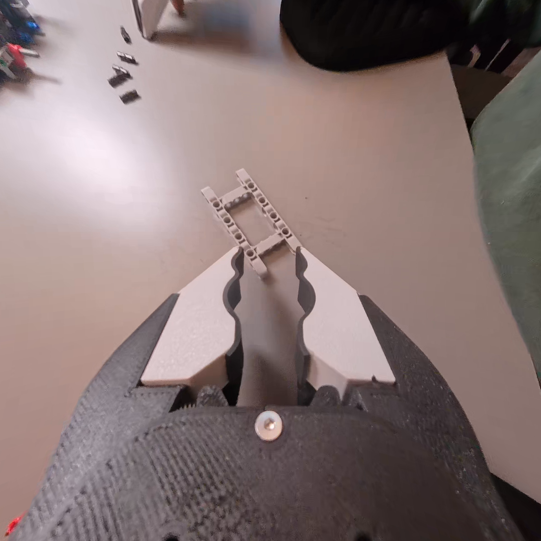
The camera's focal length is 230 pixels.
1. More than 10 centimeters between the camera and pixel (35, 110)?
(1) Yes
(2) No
(1)
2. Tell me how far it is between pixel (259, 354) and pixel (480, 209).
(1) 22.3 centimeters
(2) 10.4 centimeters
(1)
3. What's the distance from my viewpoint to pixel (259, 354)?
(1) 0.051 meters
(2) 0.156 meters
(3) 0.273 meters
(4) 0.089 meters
(2)
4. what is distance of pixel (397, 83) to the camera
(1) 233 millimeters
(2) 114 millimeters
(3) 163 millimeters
(1)
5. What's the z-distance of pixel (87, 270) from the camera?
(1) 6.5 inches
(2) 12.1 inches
(1)
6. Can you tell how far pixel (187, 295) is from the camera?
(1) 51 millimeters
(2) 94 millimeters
(2)
